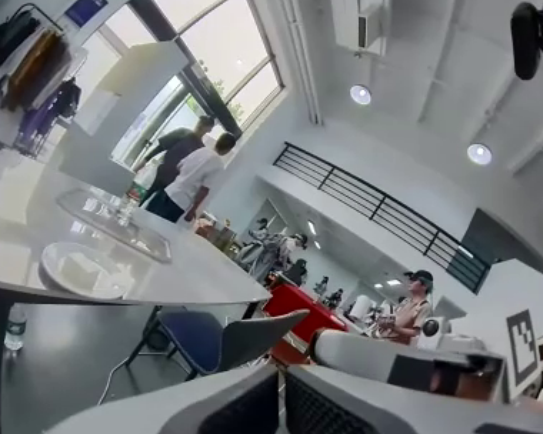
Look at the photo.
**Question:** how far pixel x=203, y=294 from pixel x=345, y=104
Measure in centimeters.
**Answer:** roughly 691.0cm

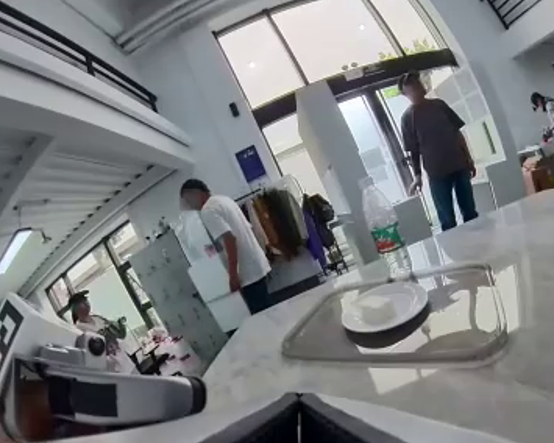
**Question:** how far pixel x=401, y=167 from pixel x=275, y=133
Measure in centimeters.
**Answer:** roughly 196.3cm

